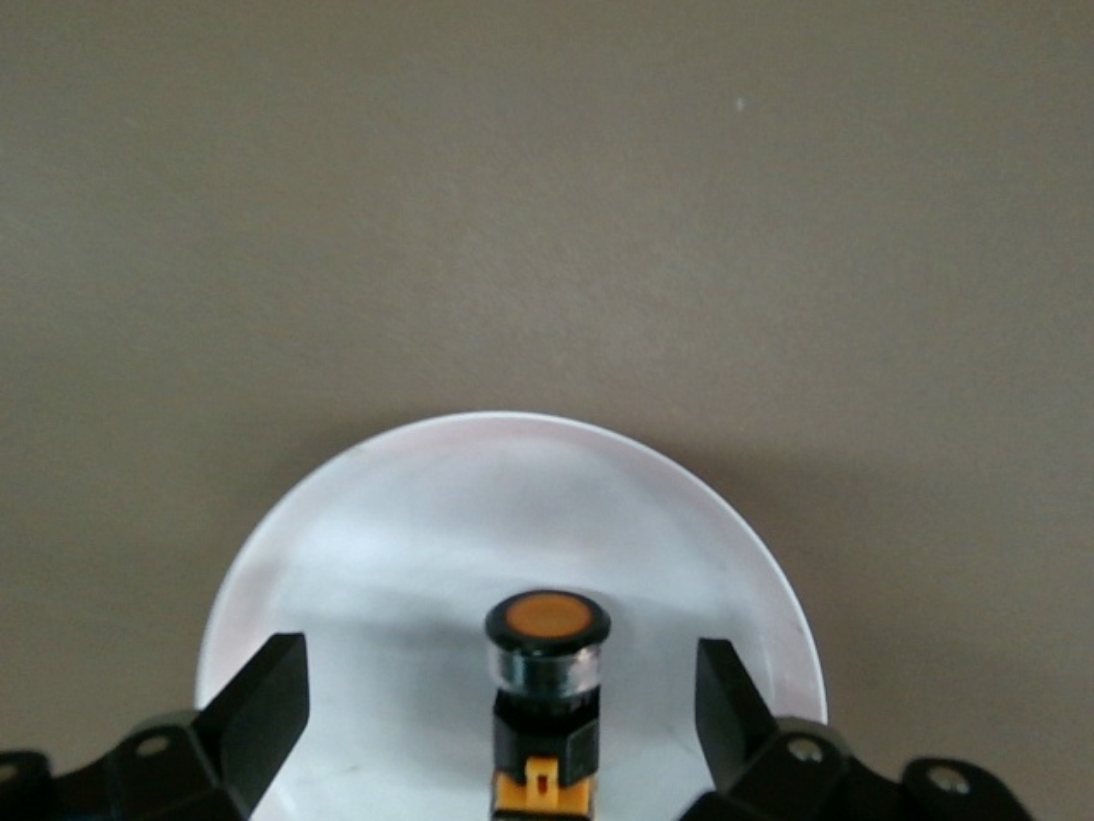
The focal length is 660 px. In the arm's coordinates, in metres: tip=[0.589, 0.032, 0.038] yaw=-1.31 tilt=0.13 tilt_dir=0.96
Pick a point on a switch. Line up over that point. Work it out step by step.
Switch: at (542, 685)
Where the gripper would land: (511, 643)
Gap right in the picture ~ 0.009 m
Gap up in the picture ~ -0.010 m
Picture right, in the arm's axes = (cos(yaw), sin(yaw)) = (cos(-1.31), sin(-1.31)) = (0.258, -0.966)
Picture up, in the arm's axes = (-sin(yaw), cos(yaw)) = (0.966, 0.258)
Move = gap right * picture right + gap up * picture up = 0.009 * (0.258, -0.966) + (-0.010) * (0.966, 0.258) = (-0.007, -0.011) m
Goal = tip + move = (0.589, 0.032) + (-0.007, -0.011) = (0.582, 0.021) m
Length of the move = sqrt((-0.007)**2 + (-0.011)**2) = 0.013 m
Already lined up (within 0.02 m)? 0.013 < 0.02, so yes
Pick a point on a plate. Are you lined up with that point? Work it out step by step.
Plate: at (378, 531)
Where the gripper would land: (511, 643)
Gap right in the picture ~ -0.045 m
Gap up in the picture ~ 0.023 m
Picture right, in the arm's axes = (cos(yaw), sin(yaw)) = (cos(-1.31), sin(-1.31)) = (0.258, -0.966)
Picture up, in the arm's axes = (-sin(yaw), cos(yaw)) = (0.966, 0.258)
Move = gap right * picture right + gap up * picture up = -0.045 * (0.258, -0.966) + 0.023 * (0.966, 0.258) = (0.011, 0.049) m
Goal = tip + move = (0.589, 0.032) + (0.011, 0.049) = (0.600, 0.081) m
Length of the move = sqrt(0.011**2 + 0.049**2) = 0.050 m
Lined up (within 0.02 m)? 0.050 >= 0.02, so no
